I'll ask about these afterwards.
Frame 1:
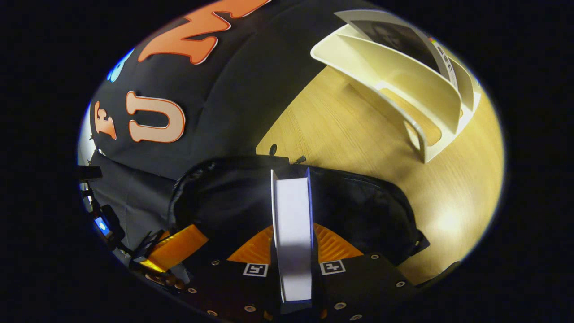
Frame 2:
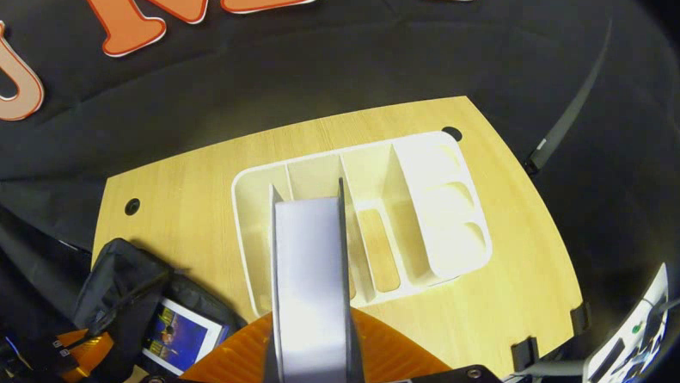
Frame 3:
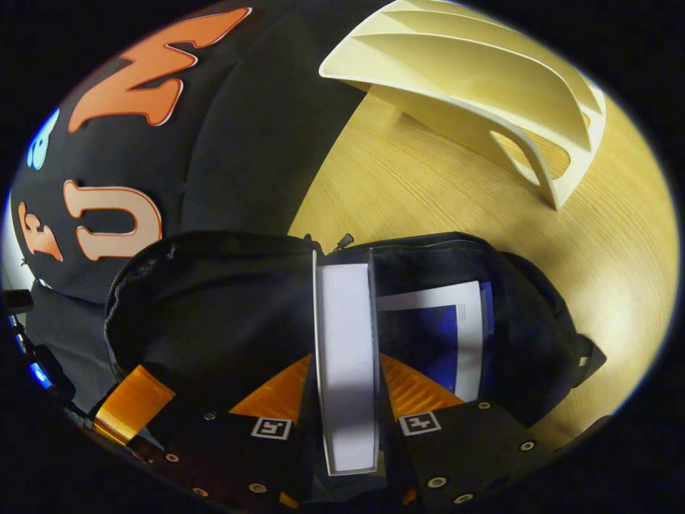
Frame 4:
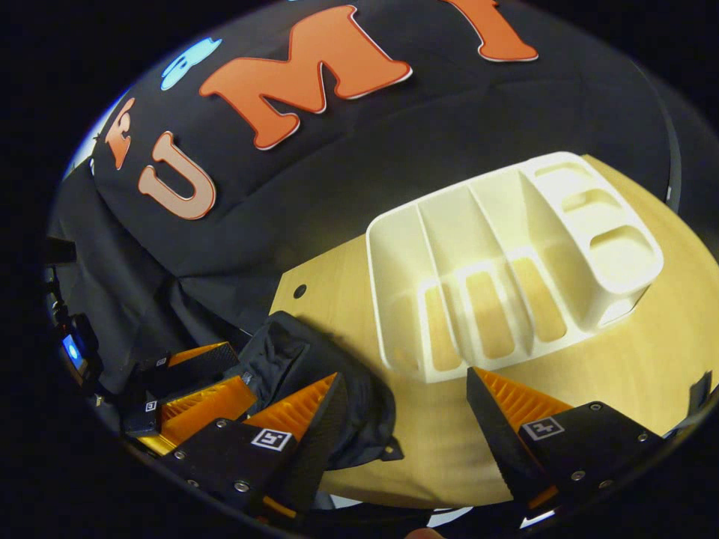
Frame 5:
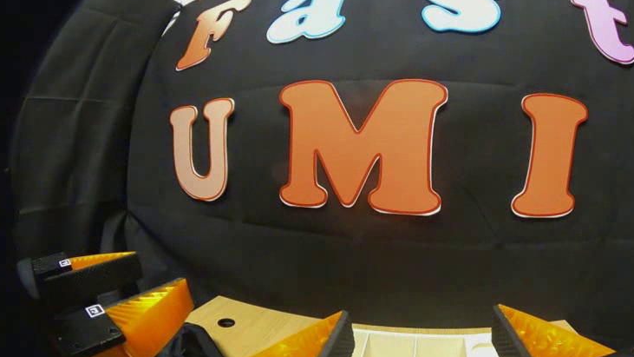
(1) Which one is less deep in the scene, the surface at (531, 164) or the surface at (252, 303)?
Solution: the surface at (531, 164)
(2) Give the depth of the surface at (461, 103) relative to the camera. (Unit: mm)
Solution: approx. 487 mm
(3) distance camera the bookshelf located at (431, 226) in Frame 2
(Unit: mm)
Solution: approx. 376 mm
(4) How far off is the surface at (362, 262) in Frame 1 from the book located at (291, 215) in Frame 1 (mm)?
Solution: approx. 95 mm
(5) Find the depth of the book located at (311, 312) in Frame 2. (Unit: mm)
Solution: approx. 114 mm
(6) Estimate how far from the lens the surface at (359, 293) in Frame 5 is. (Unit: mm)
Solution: approx. 655 mm
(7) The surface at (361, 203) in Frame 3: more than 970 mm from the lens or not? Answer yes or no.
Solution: no
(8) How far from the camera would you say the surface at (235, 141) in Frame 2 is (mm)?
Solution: approx. 674 mm
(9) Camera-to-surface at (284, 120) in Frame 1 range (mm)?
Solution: approx. 575 mm
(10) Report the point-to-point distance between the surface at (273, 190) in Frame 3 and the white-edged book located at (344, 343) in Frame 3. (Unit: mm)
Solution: approx. 526 mm
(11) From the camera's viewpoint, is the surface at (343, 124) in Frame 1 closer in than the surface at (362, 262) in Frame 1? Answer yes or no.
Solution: no
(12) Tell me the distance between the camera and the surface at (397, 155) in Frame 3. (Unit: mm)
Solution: approx. 332 mm
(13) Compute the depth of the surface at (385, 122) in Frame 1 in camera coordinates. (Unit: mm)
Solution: approx. 244 mm
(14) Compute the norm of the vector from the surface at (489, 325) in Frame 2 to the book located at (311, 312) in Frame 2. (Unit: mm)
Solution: approx. 464 mm
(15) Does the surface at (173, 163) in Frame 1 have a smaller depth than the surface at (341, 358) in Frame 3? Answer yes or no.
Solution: no
